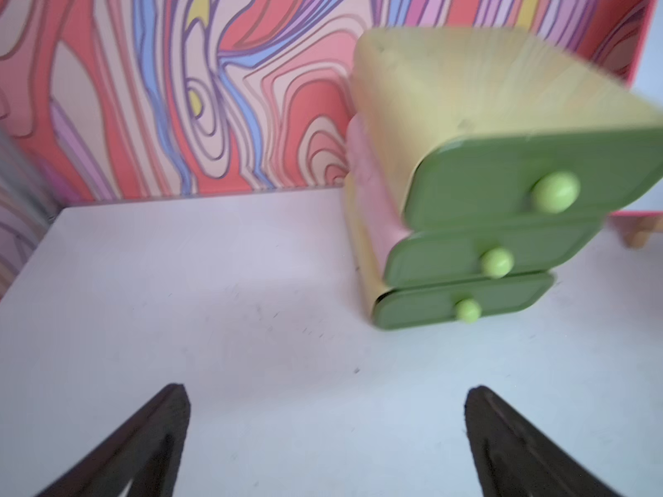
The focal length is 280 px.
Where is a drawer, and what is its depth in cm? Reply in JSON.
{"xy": [427, 304], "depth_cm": 29.0}
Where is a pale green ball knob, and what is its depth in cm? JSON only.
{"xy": [556, 190], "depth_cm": 18.3}
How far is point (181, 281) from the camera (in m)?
0.357
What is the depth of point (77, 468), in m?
0.062
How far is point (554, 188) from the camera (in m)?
0.184
